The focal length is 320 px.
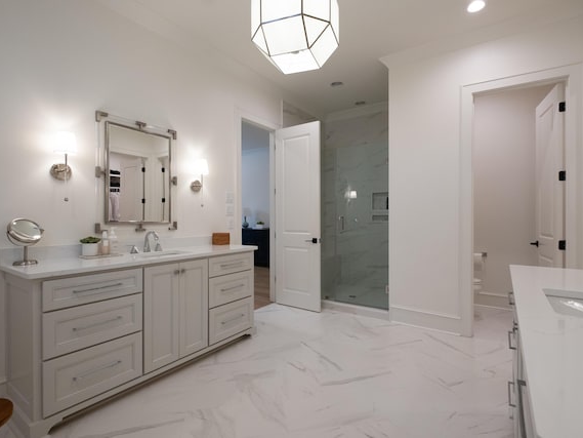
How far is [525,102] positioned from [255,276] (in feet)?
15.8

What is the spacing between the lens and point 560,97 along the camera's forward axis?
2.74 metres

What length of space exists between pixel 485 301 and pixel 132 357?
12.8ft

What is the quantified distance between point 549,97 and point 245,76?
302 cm

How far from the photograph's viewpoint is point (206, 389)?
2.08 meters

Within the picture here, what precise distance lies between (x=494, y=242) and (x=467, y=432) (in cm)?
287

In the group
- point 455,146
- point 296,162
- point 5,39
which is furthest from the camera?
point 296,162

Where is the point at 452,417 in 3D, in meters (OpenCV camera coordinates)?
(0.91, 1.12, 1.78)

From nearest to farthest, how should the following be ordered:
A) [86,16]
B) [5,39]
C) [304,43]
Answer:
[304,43] < [5,39] < [86,16]

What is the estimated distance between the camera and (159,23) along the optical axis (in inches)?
105

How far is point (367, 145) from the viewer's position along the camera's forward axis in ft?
15.7

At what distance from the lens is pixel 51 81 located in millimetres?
2087

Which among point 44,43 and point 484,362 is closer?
point 44,43

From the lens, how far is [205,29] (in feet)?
9.39

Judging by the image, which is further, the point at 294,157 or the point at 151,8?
the point at 294,157

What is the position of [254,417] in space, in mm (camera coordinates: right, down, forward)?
(-210, 1128, 1798)

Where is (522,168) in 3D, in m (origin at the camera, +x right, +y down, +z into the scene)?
(2.73, -0.60, 3.75)

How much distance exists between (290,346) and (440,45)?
3147 millimetres

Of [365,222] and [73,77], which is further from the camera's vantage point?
[365,222]

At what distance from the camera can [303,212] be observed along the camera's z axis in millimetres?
3803

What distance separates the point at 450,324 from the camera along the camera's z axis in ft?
9.94

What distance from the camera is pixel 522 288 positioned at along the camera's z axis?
1332 mm

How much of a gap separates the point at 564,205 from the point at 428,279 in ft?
4.16
